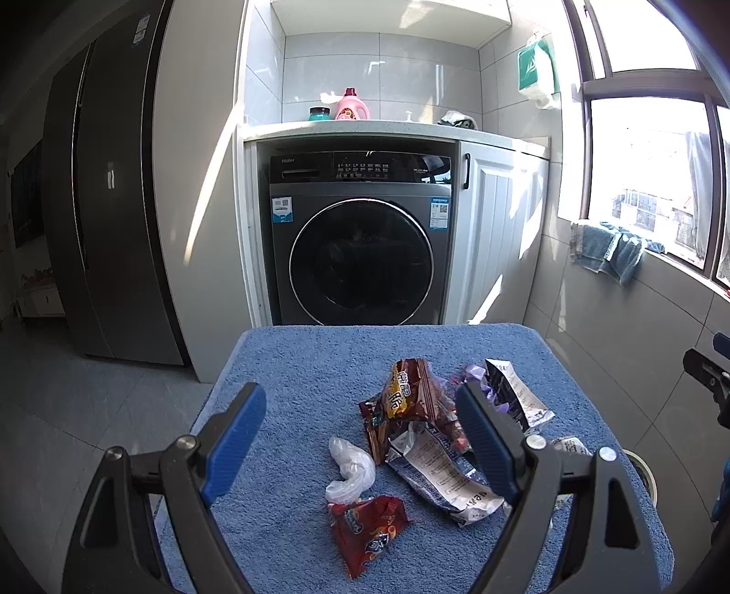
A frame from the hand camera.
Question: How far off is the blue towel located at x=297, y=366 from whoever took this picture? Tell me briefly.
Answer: Depth: 42.9 centimetres.

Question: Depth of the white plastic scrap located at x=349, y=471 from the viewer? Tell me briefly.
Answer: 24.0 centimetres.

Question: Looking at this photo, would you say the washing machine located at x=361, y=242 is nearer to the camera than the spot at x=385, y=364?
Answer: No

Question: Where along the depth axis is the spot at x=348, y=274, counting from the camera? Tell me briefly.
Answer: Somewhere near 91.8 centimetres.

